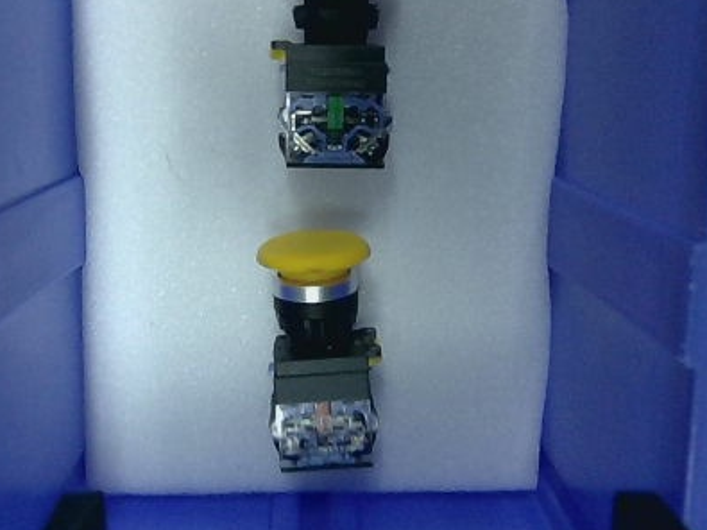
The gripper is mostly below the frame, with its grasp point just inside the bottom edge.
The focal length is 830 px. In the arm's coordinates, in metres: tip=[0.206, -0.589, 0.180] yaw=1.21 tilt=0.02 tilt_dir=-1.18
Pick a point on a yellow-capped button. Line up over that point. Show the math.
Yellow-capped button: pixel (319, 256)
Spot straight below the gripper: (345, 334)
Error right in the image ≈ -0.008 m
Error up in the image ≈ 0.027 m
Image right, in the arm's axes = (cos(yaw), sin(yaw)) = (cos(1.21), sin(1.21)) = (0.353, 0.936)
Image up, in the arm's axes = (-sin(yaw), cos(yaw)) = (-0.936, 0.353)
Move = error right × image right + error up × image up = -0.008 × (0.353, 0.936) + 0.027 × (-0.936, 0.353) = (-0.028, 0.002) m
New position = tip + move = (0.206, -0.589) + (-0.028, 0.002) = (0.178, -0.587) m
Distance to move = √((-0.028)² + 0.002²) = 0.028 m
Lined up to begin with (within 0.02 m)? 0.028 ≥ 0.02, so no
